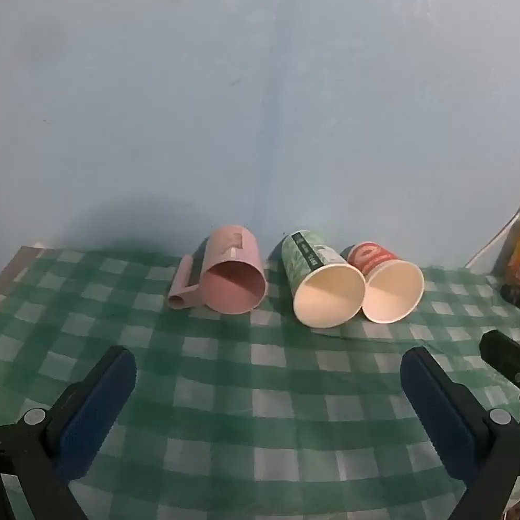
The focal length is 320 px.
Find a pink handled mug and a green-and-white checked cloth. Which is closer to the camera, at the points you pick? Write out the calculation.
Pink handled mug: at (232, 278), depth ≈ 38.8 cm
Green-and-white checked cloth: at (264, 445), depth ≈ 23.1 cm
Compare the depths: 23.1 < 38.8
Closer to the camera: green-and-white checked cloth
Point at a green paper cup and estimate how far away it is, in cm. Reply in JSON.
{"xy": [327, 290], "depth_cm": 38.6}
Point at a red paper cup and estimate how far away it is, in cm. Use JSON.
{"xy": [394, 280], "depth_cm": 41.9}
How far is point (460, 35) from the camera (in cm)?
31.9
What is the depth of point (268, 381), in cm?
29.2
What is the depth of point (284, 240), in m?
0.457
